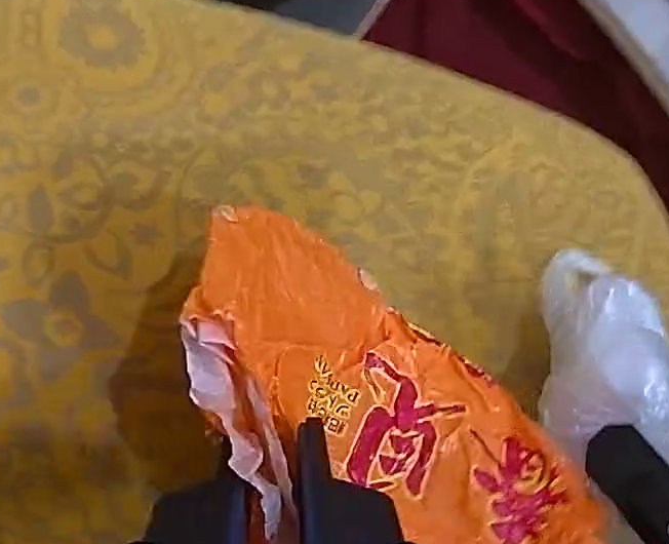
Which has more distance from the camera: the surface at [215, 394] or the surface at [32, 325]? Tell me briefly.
That's the surface at [32, 325].
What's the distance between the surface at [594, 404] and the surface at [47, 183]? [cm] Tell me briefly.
The distance is about 16.7 cm.
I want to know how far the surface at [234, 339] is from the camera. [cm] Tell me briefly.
Somewhere near 12.4 cm.
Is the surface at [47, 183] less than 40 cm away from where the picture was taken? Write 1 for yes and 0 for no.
1
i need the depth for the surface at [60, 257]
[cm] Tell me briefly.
That's 15.5 cm.
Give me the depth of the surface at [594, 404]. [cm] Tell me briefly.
I'd estimate 16.7 cm.
